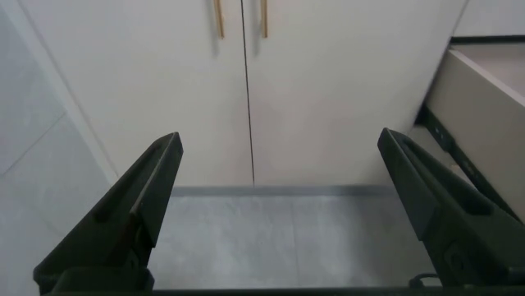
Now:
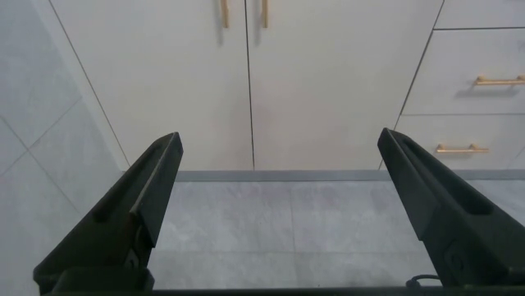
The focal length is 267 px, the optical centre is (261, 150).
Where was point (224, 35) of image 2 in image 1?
[219, 45]
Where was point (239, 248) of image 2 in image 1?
[238, 270]
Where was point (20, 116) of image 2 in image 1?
out of view
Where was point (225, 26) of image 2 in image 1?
[221, 36]
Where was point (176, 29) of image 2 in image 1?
[166, 39]
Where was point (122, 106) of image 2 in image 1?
[111, 121]
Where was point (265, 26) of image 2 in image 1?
[264, 36]
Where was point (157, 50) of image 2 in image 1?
[146, 62]
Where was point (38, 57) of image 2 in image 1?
[12, 71]
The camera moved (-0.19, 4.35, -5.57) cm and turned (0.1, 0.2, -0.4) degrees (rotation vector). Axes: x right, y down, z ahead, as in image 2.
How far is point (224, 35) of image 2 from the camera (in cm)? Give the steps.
Match in image 1: (219, 45)
Lens distortion: small
With the camera's turn undone = (219, 45) rotated by (-0.1, -0.2, 0.4) degrees = (219, 45)
Parallax in y = 45 - 35 = 10 px
Pixels from centre = 45 - 150 = -105 px
Depth = (focal length × move down - pixels from centre × move ahead) / parallax = (267 × 4.35 - (-105) × (-5.57)) / 10 = (1161.45 - 584.85) / 10 = 576.6 / 10 = 57.7 cm
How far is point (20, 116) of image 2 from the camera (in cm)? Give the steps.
Match in image 1: out of view, so can't triangulate
Estimated depth ≈ 50.3 cm
